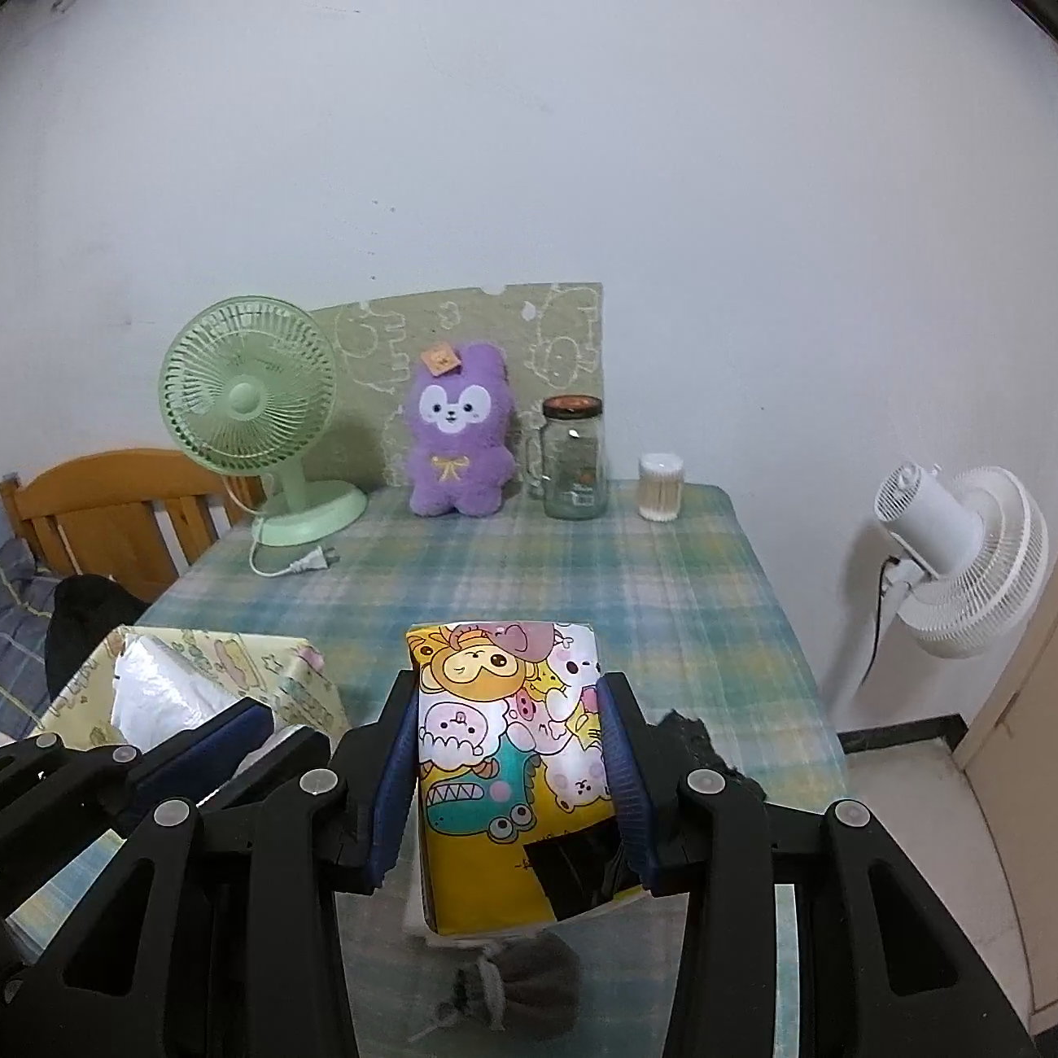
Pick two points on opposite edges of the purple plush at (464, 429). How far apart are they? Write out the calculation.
Actual span ≈ 12.3 cm
Opposite edges: (411, 431), (507, 428)
Span in the image = √((507 - 411)² + (431 - 428)²) = 96 px
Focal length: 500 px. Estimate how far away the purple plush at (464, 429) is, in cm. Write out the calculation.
Distance from the camera = focal length × actual span / span in the image = 500 × 12.3 / 96 = 64.1 cm
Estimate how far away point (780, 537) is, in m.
0.720
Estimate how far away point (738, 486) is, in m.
0.687
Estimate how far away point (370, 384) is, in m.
0.673
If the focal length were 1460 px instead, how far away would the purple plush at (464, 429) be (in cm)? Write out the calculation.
Distance from the camera = focal length × actual span / span in the image = 1460 × 12.3 / 96 = 187.1 cm
